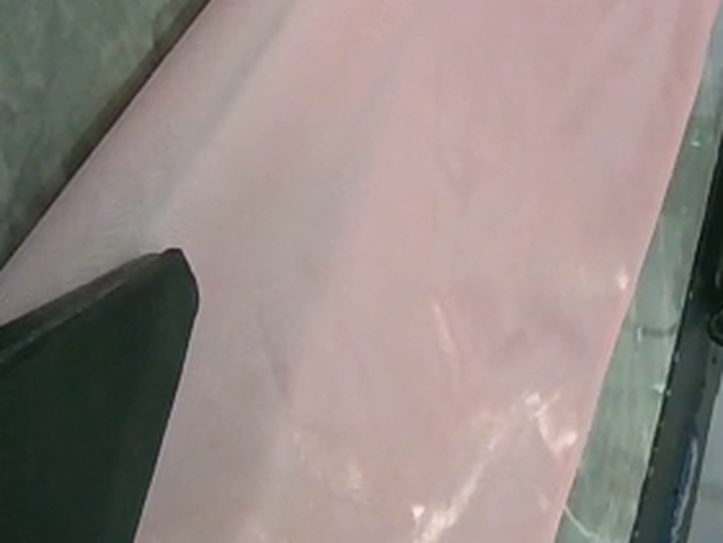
Check whether the distance from the camera to the surface at [125, 68] is below 32 centimetres.
Yes
the surface at [677, 112] further than 35 centimetres from cam
Yes
How far does the camera sit from the surface at [636, 492]?
~46.3 centimetres
Estimate depth: the surface at [450, 236].
~24.9 centimetres
How far back from the lens is the surface at [236, 174]?
~17.2 centimetres
What's the z-distance of the surface at [605, 288] from the camera?
~36.3 centimetres
